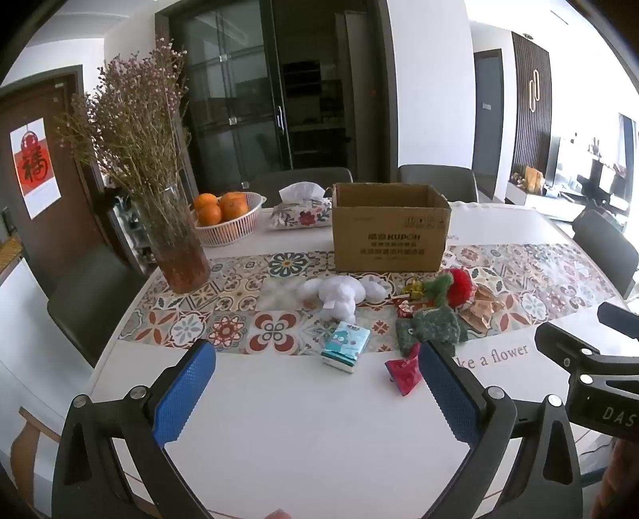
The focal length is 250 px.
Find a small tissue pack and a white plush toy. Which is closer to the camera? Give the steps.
Small tissue pack: at (302, 208), depth ≈ 68.3 cm
White plush toy: at (340, 292), depth ≈ 39.1 cm
Comparison: 39.1 < 68.3
Closer: white plush toy
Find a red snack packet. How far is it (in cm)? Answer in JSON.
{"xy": [404, 370], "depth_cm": 30.8}
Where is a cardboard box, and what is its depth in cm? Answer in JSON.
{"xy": [387, 228], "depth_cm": 44.3}
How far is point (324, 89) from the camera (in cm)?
159.7
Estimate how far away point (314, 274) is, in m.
0.537
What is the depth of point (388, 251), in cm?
47.8
